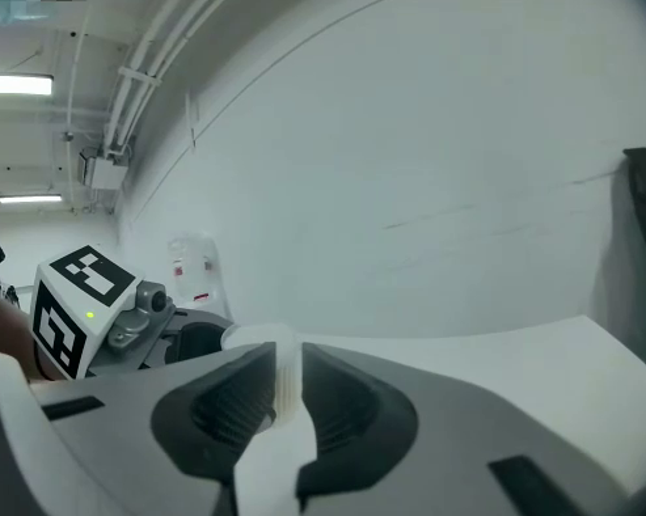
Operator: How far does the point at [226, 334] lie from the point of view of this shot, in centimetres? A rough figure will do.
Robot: roughly 17 cm
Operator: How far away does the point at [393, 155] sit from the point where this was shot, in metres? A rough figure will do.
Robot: roughly 0.67 m
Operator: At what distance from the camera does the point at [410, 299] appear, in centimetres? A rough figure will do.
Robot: roughly 72 cm
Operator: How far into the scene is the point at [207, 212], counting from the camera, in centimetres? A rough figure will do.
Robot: roughly 122 cm
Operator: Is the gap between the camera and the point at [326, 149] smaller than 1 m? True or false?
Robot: true
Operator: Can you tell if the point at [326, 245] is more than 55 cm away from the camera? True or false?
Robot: true
